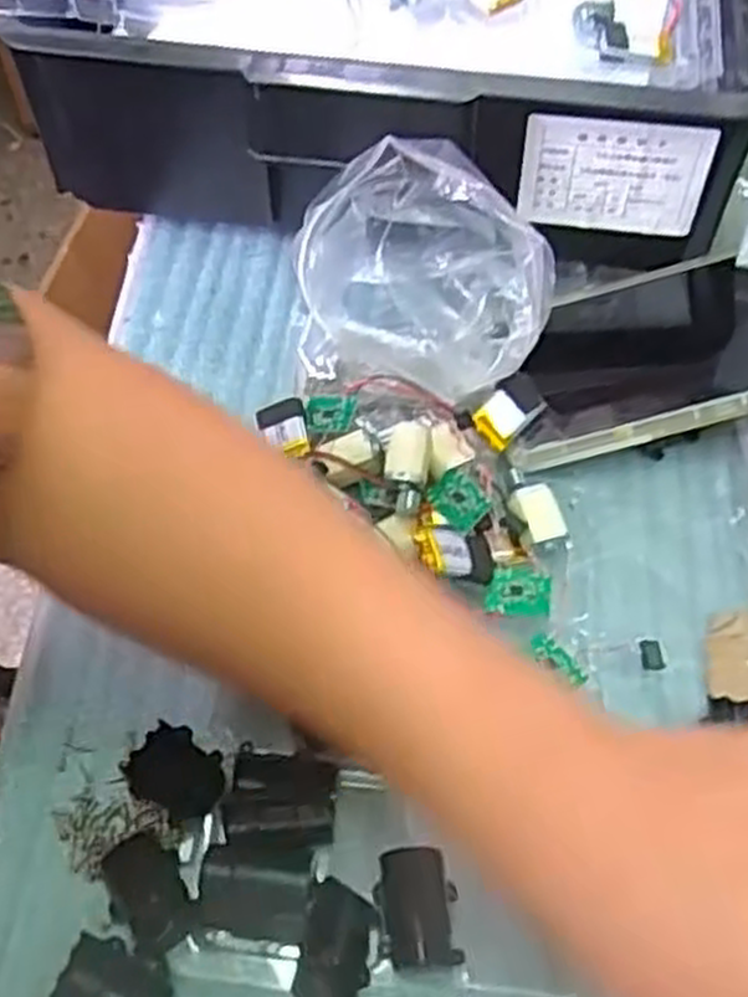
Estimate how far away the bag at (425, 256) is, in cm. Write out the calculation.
Edge pixels: (447, 141), (447, 406)
Actual size ≈ 11.6 cm
Size in the image = 406 − 141 = 265 px
Focal length ≈ 980 px
Distance = focal length × actual size / size in the image = 980 × 11.6 / 265 = 42.9 cm
